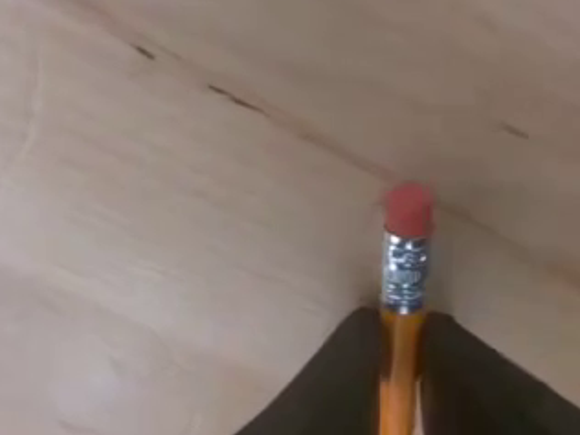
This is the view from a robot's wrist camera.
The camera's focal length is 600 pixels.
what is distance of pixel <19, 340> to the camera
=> About 10.3 centimeters.
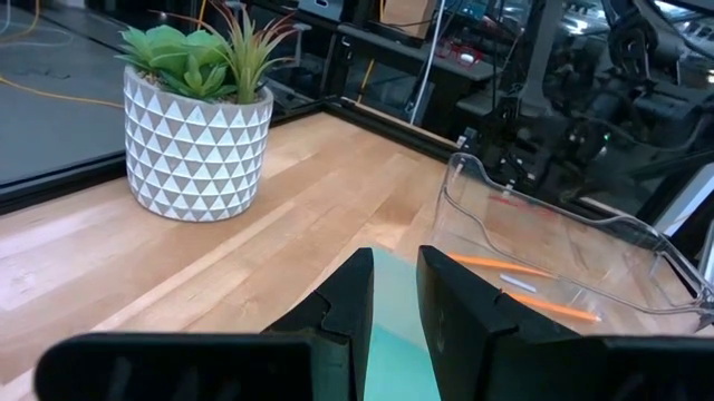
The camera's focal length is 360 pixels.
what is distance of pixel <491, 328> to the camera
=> About 6.0 centimeters.
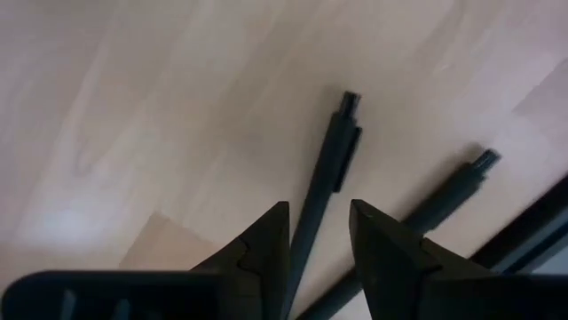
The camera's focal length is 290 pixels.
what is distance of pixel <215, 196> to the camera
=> About 12.7 centimeters.
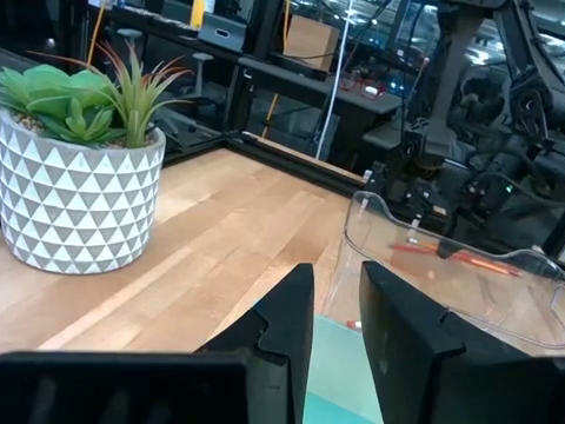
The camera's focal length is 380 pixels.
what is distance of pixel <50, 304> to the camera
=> About 31.3 centimeters.
